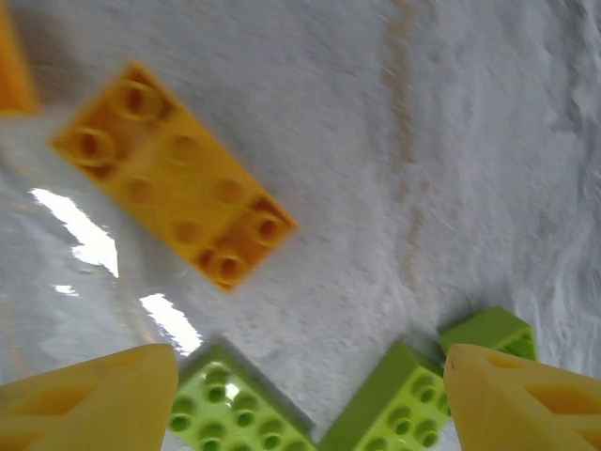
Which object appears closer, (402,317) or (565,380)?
(565,380)

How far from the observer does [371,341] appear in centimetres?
15.6

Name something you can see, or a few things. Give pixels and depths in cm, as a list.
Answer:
- orange brick (174,201): 10.2 cm

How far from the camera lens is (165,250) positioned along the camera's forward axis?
0.406 ft

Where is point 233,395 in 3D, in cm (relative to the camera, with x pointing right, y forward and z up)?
(-2.6, 13.4, -6.2)

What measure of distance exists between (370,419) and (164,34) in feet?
0.51

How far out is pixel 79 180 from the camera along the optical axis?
11.2 centimetres

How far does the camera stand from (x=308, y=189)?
131mm

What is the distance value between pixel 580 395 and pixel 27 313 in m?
0.15

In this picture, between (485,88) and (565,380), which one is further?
(485,88)

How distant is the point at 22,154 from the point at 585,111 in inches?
8.22

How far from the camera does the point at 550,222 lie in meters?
0.17

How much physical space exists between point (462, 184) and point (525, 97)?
0.139 ft

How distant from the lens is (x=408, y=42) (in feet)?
0.42

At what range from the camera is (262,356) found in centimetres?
14.4

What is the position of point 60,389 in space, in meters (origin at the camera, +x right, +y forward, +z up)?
(-0.047, 0.070, -0.031)

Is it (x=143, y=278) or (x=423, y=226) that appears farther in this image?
(x=423, y=226)

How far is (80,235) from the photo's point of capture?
0.12 meters
